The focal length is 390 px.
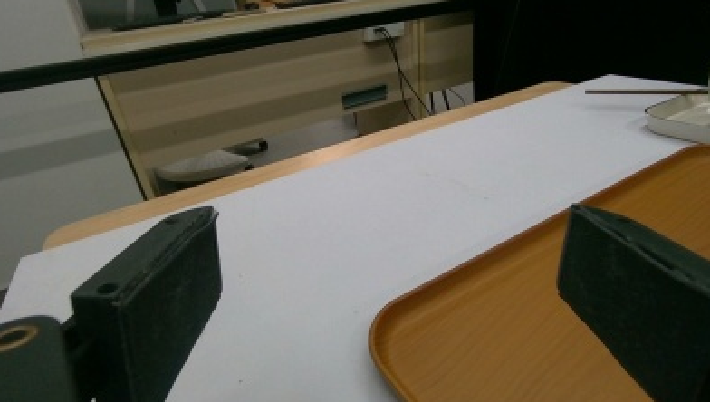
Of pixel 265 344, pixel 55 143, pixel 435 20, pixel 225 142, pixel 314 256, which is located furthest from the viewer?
pixel 435 20

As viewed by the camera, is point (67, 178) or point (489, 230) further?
point (67, 178)

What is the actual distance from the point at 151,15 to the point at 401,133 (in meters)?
1.56

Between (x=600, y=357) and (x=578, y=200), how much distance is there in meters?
0.16

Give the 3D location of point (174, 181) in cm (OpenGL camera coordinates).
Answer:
(-84.0, 8.9, -180.9)

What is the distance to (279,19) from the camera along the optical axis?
1.27m

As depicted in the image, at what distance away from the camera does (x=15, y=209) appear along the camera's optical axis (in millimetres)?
1126

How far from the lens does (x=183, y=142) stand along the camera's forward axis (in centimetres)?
133.4

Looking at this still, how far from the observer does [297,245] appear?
0.30 metres

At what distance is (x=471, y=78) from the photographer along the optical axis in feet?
5.93

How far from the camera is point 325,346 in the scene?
21.5 centimetres

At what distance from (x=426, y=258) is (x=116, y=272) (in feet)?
0.76

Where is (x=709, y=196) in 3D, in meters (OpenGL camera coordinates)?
(0.267, 0.003, -0.300)

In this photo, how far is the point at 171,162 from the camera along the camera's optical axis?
1.34 meters

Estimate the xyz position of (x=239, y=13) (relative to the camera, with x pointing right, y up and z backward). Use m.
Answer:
(-0.389, 0.634, -1.315)

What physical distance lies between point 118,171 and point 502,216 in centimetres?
126.6

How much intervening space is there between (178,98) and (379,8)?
713mm

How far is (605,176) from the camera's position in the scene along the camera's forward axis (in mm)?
348

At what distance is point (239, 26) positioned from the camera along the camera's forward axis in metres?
1.23

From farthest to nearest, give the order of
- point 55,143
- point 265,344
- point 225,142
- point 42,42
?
1. point 225,142
2. point 55,143
3. point 42,42
4. point 265,344

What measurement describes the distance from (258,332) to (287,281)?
4.5cm

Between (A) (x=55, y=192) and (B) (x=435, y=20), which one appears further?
(B) (x=435, y=20)

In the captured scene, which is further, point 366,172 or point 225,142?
point 225,142
